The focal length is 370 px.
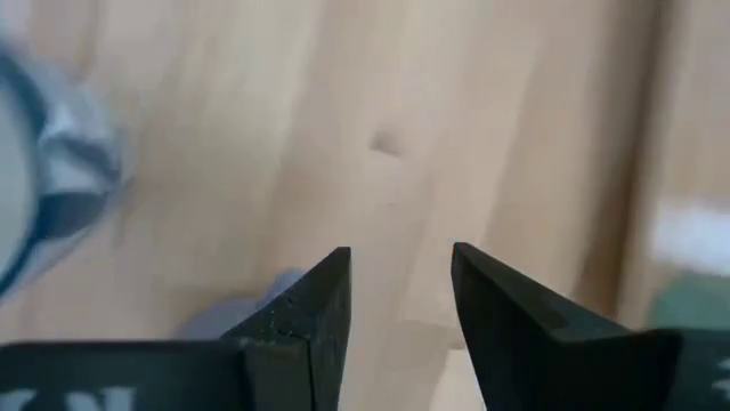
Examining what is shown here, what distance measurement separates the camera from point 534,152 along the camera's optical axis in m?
0.253

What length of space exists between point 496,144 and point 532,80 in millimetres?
49

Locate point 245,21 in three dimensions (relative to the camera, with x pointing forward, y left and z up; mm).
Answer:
(187, 60, 94)

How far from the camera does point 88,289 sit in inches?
7.18

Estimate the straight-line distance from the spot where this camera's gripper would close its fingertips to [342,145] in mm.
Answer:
118

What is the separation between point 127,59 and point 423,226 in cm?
18.2

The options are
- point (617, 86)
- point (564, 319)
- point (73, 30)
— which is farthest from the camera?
point (617, 86)

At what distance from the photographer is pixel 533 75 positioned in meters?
0.244

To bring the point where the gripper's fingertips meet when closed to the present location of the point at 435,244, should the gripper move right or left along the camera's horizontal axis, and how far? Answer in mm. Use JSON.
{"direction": "right", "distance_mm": 35}

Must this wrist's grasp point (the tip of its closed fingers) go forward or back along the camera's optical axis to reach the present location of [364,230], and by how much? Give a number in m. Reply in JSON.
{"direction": "forward", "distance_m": 0.114}

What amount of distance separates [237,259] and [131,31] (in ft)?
0.401

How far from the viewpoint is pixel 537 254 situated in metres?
0.266

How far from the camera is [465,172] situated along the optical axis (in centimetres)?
23.9

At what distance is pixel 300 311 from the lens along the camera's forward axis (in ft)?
0.226

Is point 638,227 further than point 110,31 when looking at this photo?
Yes

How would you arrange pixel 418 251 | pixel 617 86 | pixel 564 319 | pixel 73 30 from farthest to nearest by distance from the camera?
pixel 617 86, pixel 418 251, pixel 73 30, pixel 564 319

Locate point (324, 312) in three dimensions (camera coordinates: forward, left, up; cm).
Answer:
(7.2, 0.8, -2.1)

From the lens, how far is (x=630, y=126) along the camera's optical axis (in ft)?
0.906

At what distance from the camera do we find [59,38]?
6.49 inches

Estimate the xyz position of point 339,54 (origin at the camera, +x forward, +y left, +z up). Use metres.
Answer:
(0.204, 0.014, 0.084)

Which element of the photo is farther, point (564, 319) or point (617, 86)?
point (617, 86)

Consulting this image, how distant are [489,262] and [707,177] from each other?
251 millimetres

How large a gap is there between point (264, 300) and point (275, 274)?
0.016 meters

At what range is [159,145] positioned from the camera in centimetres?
18.3

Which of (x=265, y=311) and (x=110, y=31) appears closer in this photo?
(x=265, y=311)

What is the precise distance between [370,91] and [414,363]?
0.581 ft

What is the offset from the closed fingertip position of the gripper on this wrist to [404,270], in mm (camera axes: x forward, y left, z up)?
(126, -15, -22)
